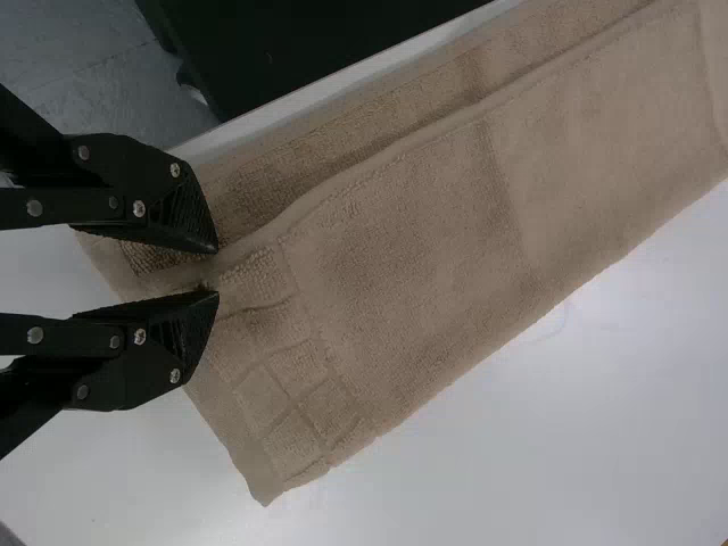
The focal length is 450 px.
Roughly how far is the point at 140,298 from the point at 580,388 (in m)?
0.318

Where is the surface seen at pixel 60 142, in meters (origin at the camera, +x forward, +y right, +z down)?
(0.124, -0.086, -0.036)

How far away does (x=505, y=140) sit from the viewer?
267mm

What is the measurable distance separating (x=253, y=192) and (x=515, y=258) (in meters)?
0.166

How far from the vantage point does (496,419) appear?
1.053ft

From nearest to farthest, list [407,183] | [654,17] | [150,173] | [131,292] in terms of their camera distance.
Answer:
[150,173] < [131,292] < [407,183] < [654,17]

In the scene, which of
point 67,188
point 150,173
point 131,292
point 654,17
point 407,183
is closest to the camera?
point 67,188

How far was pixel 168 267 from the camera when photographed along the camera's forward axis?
215mm

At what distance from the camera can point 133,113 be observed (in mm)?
875

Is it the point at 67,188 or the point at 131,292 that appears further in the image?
the point at 131,292

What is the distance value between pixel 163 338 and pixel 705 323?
17.69 inches

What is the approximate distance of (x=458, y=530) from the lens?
0.327m

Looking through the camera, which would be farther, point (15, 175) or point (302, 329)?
point (302, 329)

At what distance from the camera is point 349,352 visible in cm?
25.4

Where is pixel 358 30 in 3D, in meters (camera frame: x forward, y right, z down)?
(0.691, -0.016, -0.374)

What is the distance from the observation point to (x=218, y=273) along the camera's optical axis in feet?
0.717

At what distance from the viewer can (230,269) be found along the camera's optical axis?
0.220m

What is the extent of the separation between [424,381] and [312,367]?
2.86 inches

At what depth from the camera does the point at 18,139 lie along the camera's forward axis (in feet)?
0.380

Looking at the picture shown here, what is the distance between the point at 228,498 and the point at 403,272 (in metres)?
0.164

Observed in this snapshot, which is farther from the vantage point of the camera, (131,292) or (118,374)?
(131,292)

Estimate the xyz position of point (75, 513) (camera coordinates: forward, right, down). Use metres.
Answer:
(0.224, -0.148, 0.123)

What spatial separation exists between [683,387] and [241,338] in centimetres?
39.8
